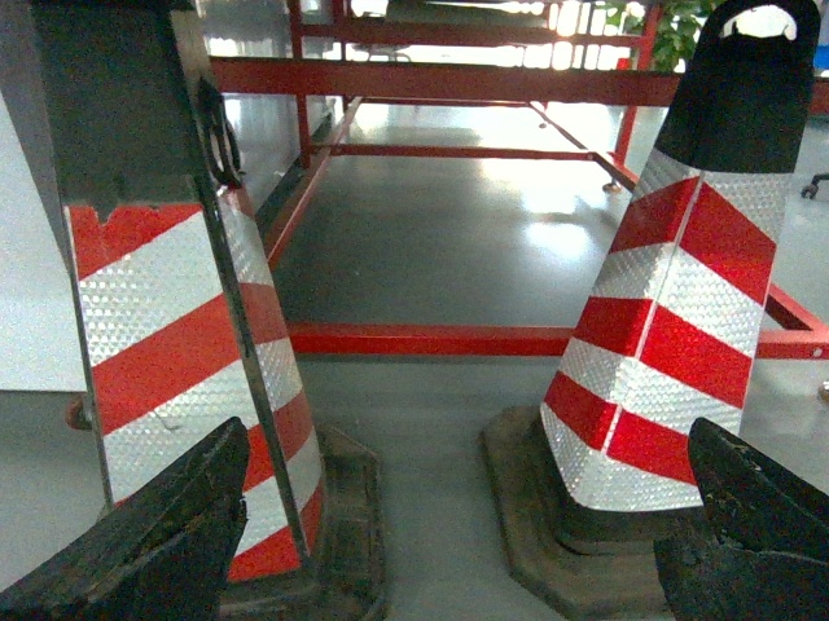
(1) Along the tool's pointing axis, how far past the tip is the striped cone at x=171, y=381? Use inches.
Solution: 11.3 inches
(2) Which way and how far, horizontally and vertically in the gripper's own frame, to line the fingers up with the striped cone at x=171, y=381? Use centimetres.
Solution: left: 22.5 centimetres, then down: 20.2 centimetres
